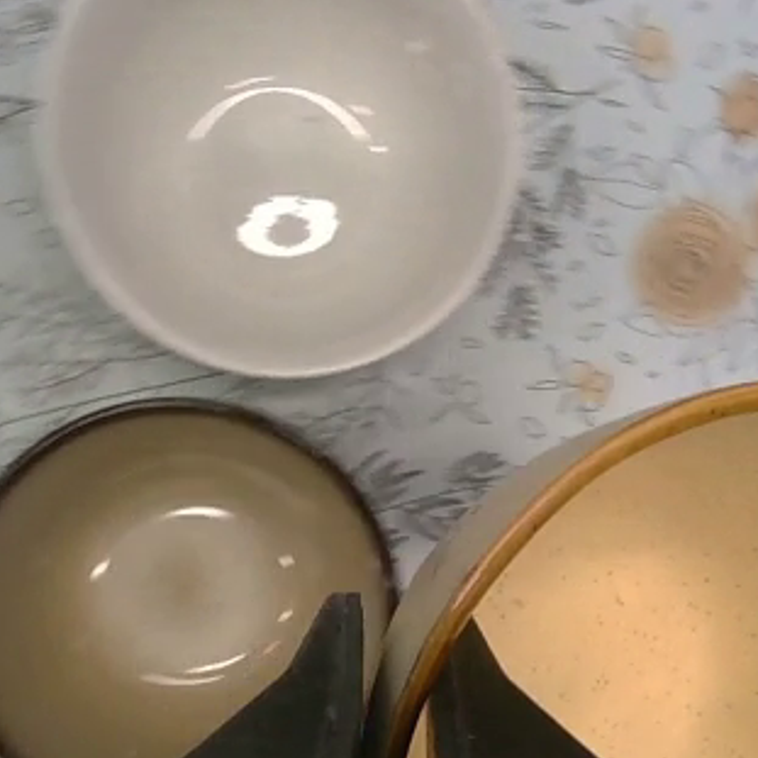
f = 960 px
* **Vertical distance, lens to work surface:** 11.8 inches
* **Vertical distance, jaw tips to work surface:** 6.1 inches
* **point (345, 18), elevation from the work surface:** 1.1 inches
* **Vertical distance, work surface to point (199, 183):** 0.0 inches
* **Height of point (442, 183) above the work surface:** 1.2 inches
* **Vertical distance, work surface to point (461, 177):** 1.6 inches
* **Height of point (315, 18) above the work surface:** 0.9 inches
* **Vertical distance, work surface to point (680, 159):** 0.0 inches
